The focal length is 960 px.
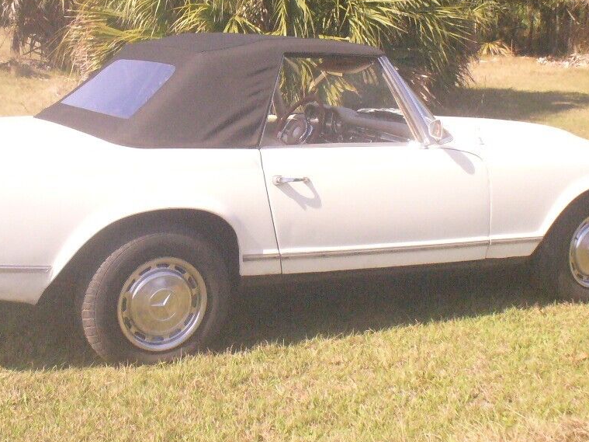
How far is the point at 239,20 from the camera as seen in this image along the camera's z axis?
33.0 feet

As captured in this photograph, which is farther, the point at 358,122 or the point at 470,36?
the point at 470,36

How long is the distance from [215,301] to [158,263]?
33 cm

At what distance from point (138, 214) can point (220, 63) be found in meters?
0.92

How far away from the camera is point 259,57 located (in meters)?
4.66

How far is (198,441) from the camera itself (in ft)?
11.8

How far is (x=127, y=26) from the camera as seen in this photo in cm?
1088

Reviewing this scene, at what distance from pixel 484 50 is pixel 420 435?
22.2 metres

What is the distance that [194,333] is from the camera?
434 cm

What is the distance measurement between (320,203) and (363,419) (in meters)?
1.09

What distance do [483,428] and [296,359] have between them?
3.82ft

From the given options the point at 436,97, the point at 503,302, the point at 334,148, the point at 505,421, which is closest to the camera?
the point at 505,421

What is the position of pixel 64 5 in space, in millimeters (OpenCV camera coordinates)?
(-3749, -3493, 15361)

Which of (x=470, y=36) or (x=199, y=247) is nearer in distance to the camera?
(x=199, y=247)

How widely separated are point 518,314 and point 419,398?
1.41 m

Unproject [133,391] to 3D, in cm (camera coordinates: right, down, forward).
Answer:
(-67, 71, 402)

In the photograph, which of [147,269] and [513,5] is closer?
[147,269]

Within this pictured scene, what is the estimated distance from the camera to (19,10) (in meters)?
16.2

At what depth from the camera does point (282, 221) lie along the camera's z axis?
4.40 meters

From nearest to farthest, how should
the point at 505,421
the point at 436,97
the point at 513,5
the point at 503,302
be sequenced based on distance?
the point at 505,421
the point at 503,302
the point at 436,97
the point at 513,5

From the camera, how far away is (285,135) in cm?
485

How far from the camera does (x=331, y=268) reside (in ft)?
15.1

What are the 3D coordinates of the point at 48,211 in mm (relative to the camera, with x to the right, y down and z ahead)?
(-1010, -38, 3922)
